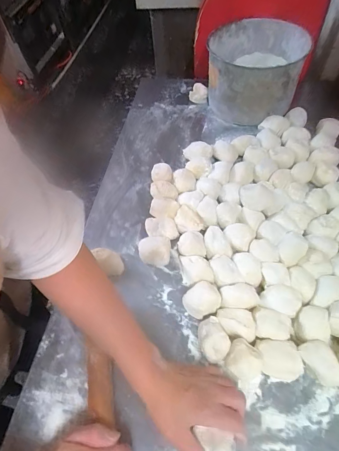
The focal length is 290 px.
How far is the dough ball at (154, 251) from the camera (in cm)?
50.2
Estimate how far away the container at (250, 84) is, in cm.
64.3
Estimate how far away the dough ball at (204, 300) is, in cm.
44.1
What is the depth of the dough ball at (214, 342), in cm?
41.2
